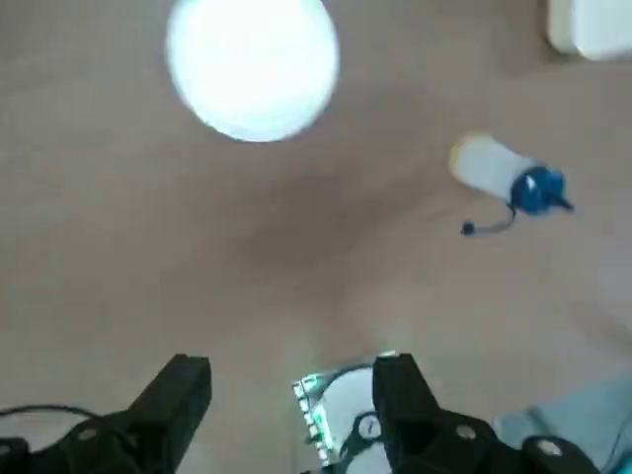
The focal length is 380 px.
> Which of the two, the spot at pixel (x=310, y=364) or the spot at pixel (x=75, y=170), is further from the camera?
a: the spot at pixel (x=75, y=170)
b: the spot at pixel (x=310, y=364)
b
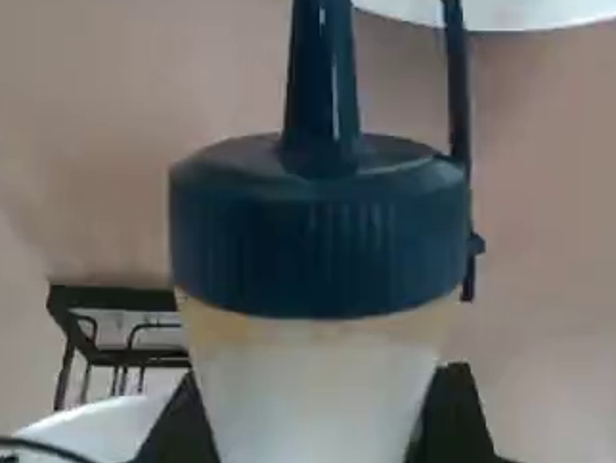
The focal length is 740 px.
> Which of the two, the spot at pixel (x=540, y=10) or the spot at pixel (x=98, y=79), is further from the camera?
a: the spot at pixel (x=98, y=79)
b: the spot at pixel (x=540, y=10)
a
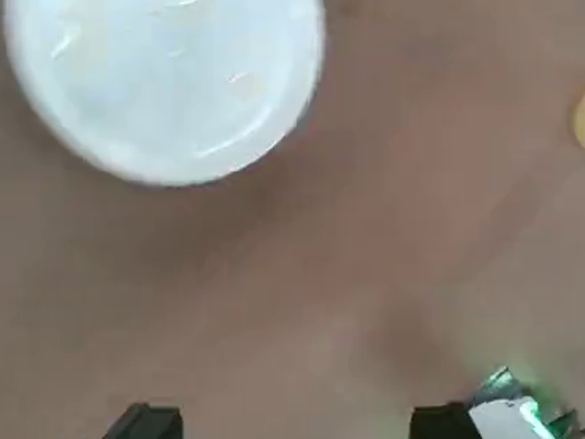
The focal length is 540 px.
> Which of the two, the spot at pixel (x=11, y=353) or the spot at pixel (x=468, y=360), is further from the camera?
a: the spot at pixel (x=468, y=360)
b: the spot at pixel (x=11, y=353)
a
